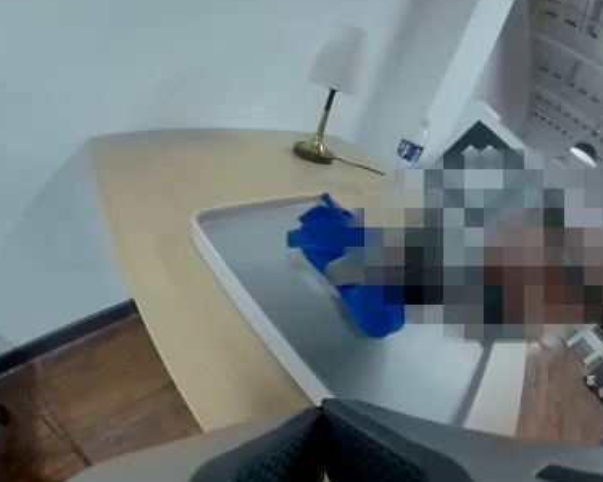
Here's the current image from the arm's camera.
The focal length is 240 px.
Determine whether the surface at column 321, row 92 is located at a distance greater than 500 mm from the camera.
yes
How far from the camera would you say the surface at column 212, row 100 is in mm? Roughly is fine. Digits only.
709
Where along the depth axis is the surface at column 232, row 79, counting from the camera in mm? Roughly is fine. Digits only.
711
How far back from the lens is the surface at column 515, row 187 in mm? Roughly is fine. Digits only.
108
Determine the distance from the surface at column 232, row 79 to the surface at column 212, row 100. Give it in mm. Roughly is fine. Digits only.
93
